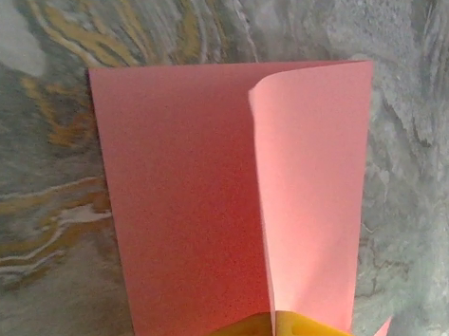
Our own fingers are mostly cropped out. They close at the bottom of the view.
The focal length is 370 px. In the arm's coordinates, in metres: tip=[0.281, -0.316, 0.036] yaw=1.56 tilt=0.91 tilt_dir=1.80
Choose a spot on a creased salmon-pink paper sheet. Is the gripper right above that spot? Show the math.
Creased salmon-pink paper sheet: at (215, 199)
Where the gripper would land: (219, 307)
Offset right in the image ≈ 0.002 m
Offset up in the image ≈ 0.031 m
Image right, in the arm's axes = (cos(yaw), sin(yaw)) = (cos(1.56), sin(1.56)) = (0.011, 1.000)
Image up, in the arm's axes = (-sin(yaw), cos(yaw)) = (-1.000, 0.011)
Move = offset right · image right + offset up · image up = 0.002 · (0.011, 1.000) + 0.031 · (-1.000, 0.011) = (-0.031, 0.002) m
Target = tip + move = (0.281, -0.316) + (-0.031, 0.002) = (0.250, -0.314) m
Length of the move = √((-0.031)² + 0.002²) = 0.031 m
Lined up (within 0.02 m)? 0.031 ≥ 0.02, so no
